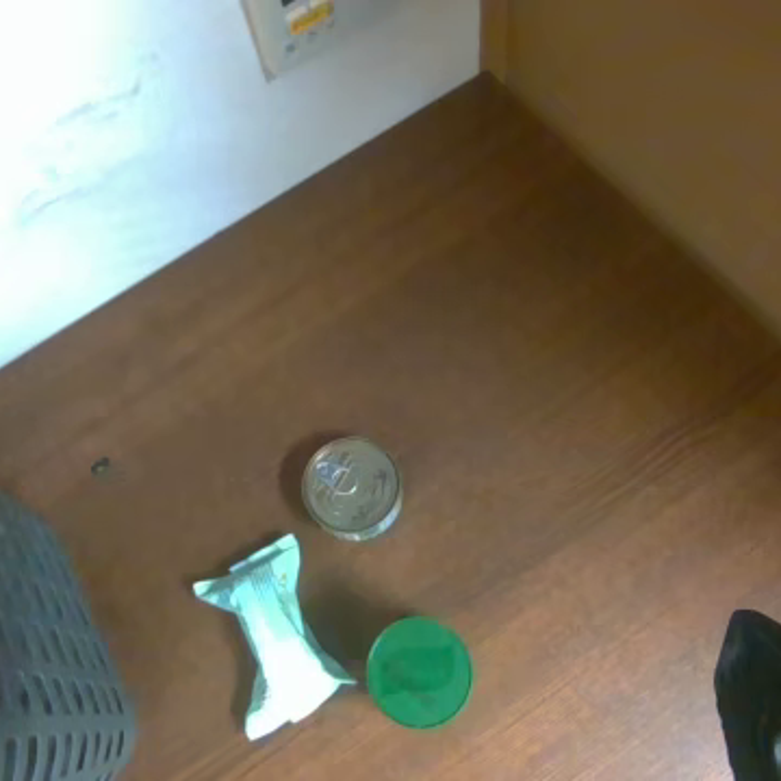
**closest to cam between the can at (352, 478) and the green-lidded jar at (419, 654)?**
the green-lidded jar

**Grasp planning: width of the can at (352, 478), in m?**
0.079 m

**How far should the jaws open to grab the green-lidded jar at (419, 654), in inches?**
2.5 in

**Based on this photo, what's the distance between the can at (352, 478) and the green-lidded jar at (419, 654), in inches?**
5.8 in

